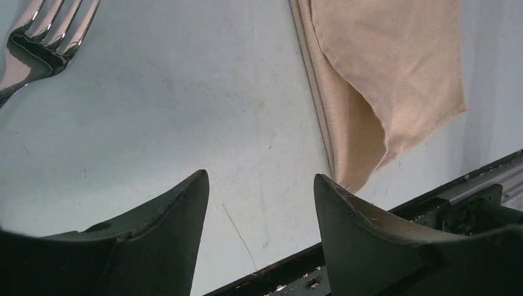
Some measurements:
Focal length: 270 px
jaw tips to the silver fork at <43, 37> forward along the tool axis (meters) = 0.055
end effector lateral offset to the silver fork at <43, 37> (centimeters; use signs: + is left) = 11.6
